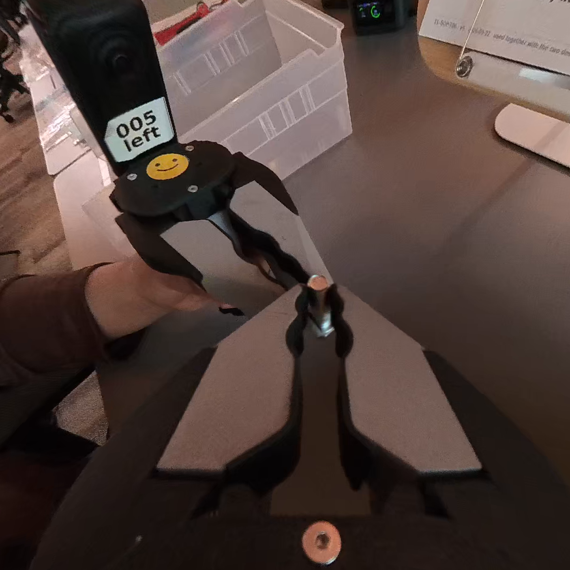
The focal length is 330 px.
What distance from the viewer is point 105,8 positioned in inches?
6.19

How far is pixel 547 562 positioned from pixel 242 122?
13.80 inches

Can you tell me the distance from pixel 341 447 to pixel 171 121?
0.215 meters

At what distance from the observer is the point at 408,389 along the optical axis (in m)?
0.077

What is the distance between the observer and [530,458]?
58 millimetres

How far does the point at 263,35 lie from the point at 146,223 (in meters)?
0.395

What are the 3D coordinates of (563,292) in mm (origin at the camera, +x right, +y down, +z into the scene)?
(198, 5, 209)

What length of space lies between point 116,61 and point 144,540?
19.6cm

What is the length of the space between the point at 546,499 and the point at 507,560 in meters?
0.018

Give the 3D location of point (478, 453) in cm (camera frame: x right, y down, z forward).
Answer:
(4.0, 3.5, 6.0)

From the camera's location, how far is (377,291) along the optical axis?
0.886 feet

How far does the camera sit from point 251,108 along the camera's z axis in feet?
1.051

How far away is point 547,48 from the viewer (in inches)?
7.65

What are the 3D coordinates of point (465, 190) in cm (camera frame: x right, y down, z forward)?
(16.4, -8.3, 28.6)

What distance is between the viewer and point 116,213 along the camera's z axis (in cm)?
33.4

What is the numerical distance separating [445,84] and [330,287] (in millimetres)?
364

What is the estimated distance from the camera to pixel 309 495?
0.688ft

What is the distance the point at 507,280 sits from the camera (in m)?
0.230
